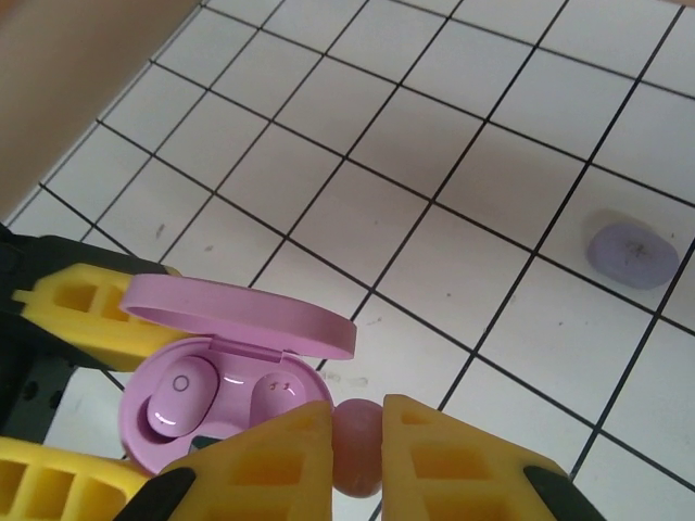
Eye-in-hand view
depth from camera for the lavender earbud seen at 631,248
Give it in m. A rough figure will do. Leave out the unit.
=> 0.32
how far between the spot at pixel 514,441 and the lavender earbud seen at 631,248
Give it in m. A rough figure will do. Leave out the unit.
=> 0.17
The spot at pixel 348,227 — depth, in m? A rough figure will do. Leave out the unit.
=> 0.40
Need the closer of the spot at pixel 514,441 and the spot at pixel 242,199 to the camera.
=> spot at pixel 514,441
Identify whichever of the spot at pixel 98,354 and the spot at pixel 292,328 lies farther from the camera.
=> spot at pixel 98,354
